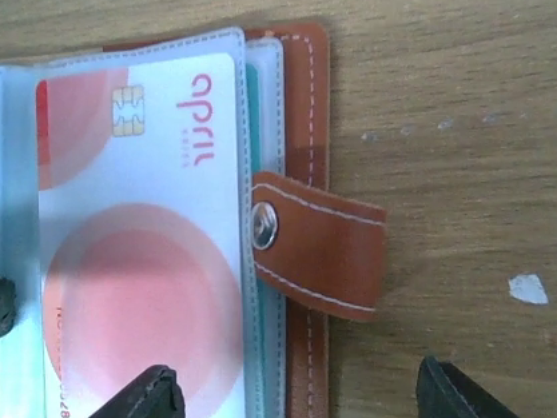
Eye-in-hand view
Give me the depth of pixel [470, 70]. I need it in centimeters. Leave out the unit. -> 10.6
Of pixel [27, 385] and pixel [468, 158], which lies nearer to the camera? -> pixel [468, 158]
How far is pixel [365, 379] from me, looking through this camera in centimeters? Leave out the unit. -> 11.2
How far into the scene is pixel [180, 120], counting from the camera in centimeters? Leave out the unit. -> 11.5
How far is pixel [353, 353] from where the picture was taken in centimeters? Leave out the unit. -> 11.3
what depth is pixel [152, 314] at
I need it in centimeters. Leave out the unit. -> 11.8
